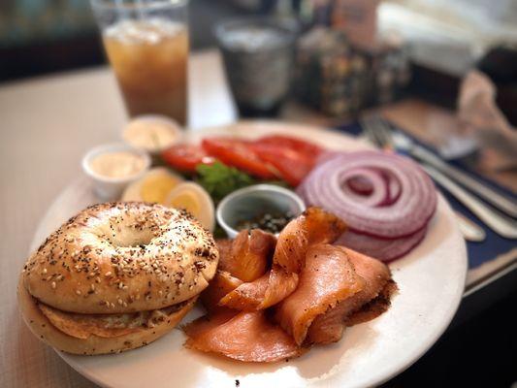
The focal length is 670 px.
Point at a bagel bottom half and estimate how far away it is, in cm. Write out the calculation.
Pixel: (93, 339)
Edge pixels: (25, 322), (173, 328)
Apparent size = √((173 - 25)² + (328 - 322)²) = 148 px
Physical size ≈ 7.9 cm
Distance = focal length × physical size / apparent size = 670 × 7.9 / 148 = 35.8 cm
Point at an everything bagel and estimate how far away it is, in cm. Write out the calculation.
Pixel: (115, 275)
Edge pixels: (22, 312), (212, 239)
Apparent size = √((212 - 22)² + (312 - 239)²) = 204 px
Physical size ≈ 11.3 cm
Distance = focal length × physical size / apparent size = 670 × 11.3 / 204 = 37.1 cm
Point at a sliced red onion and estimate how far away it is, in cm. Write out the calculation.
Pixel: (393, 193)
Edge pixels: (305, 179), (436, 206)
Apparent size = √((436 - 305)² + (206 - 179)²) = 134 px
Physical size ≈ 9.4 cm
Distance = focal length × physical size / apparent size = 670 × 9.4 / 134 = 47.0 cm
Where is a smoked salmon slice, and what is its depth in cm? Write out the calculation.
Pixel: (242, 338)
Edge pixels: (184, 329), (303, 349)
Apparent size = √((303 - 184)² + (349 - 329)²) = 121 px
Physical size ≈ 6.8 cm
Distance = focal length × physical size / apparent size = 670 × 6.8 / 121 = 37.7 cm
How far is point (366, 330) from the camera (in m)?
0.384
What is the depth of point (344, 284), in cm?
38.1
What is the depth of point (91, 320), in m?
0.359
